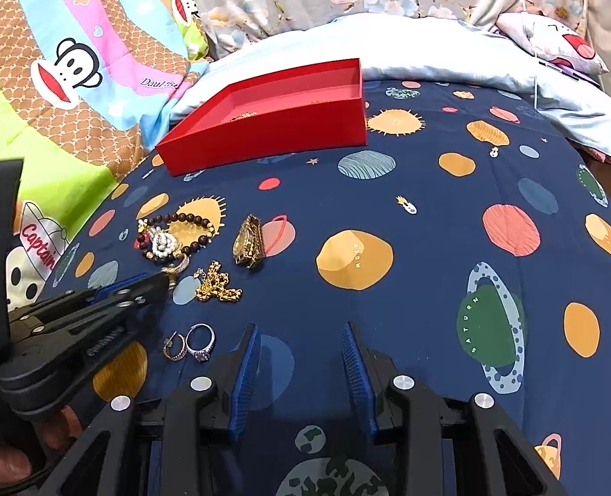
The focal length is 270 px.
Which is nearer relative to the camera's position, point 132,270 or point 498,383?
point 498,383

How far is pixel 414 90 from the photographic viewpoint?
0.349 meters

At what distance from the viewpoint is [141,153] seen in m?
0.436

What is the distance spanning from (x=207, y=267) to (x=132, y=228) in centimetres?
14.3

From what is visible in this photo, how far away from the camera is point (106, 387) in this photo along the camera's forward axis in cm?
13.8

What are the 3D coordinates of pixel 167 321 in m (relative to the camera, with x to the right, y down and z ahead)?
(-0.095, 0.049, 0.168)

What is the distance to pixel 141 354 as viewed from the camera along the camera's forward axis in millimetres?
153

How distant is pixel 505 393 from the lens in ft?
0.301

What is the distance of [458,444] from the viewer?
0.190ft

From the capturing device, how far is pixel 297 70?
397mm

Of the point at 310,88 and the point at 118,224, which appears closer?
the point at 118,224

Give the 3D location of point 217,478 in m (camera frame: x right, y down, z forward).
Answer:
(-0.043, 0.113, 0.095)

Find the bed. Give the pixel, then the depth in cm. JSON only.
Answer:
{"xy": [433, 241], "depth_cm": 16.1}

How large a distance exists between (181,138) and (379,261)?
0.817 ft

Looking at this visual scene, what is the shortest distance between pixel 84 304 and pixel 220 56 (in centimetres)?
131.1

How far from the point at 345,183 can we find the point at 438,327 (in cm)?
13.5

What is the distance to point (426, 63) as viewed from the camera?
356 mm

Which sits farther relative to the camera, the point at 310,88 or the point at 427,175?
the point at 310,88
